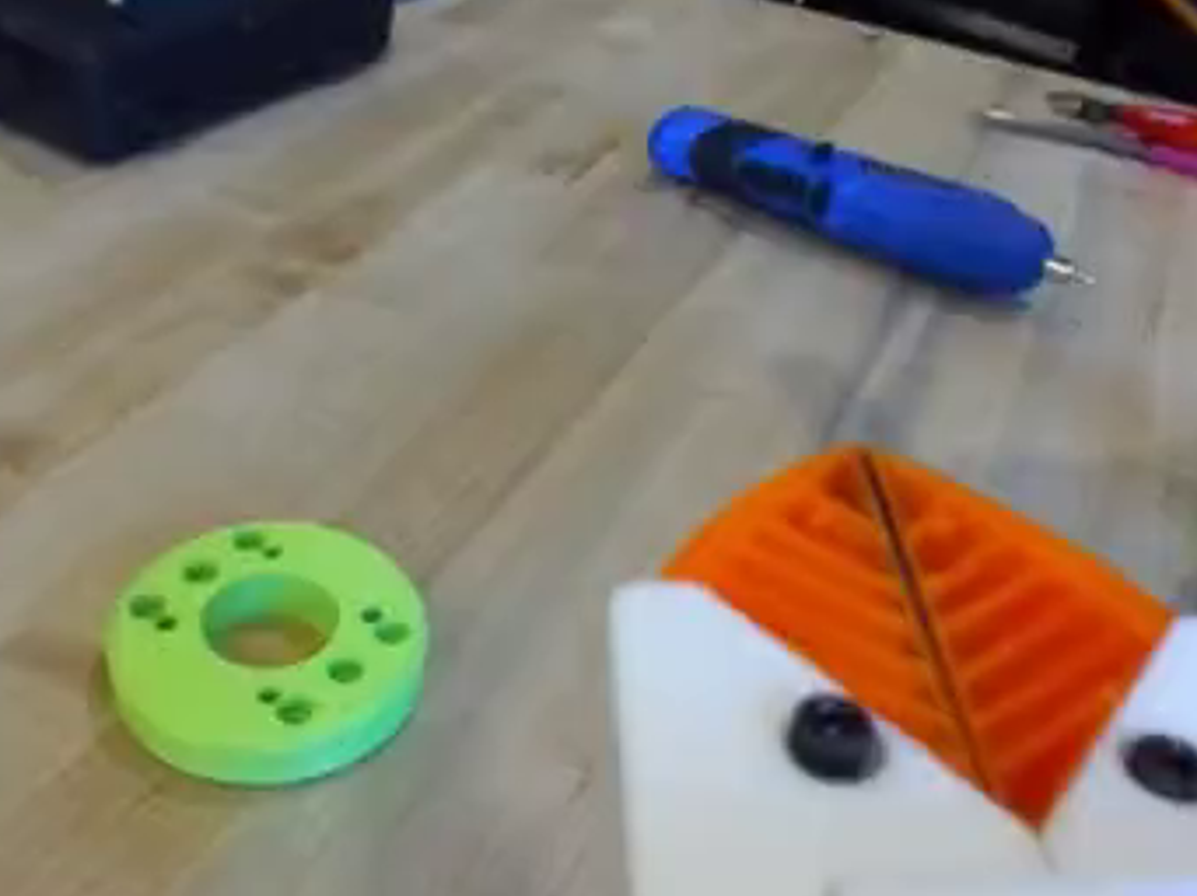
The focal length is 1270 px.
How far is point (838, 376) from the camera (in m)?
0.537
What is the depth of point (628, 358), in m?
0.529
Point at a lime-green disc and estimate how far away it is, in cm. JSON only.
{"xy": [267, 652], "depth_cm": 36.8}
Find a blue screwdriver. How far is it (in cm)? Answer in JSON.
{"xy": [852, 197], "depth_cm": 60.5}
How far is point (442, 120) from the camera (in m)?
0.705
